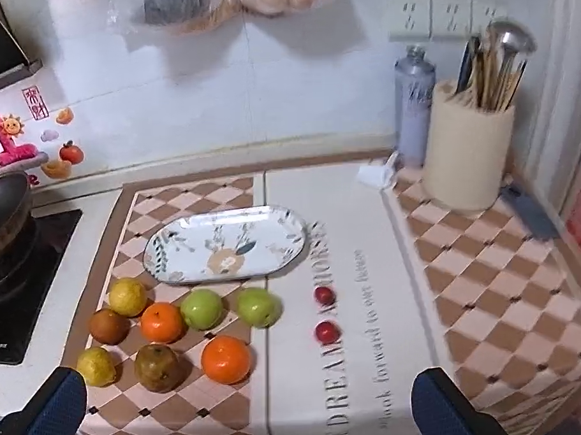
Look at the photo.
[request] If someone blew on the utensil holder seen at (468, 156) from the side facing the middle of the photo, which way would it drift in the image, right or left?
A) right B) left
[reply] A
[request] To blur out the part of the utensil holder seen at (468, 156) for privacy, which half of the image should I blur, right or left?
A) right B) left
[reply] A
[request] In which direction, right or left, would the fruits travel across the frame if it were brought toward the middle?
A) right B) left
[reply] A
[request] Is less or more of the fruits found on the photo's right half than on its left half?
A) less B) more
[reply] A
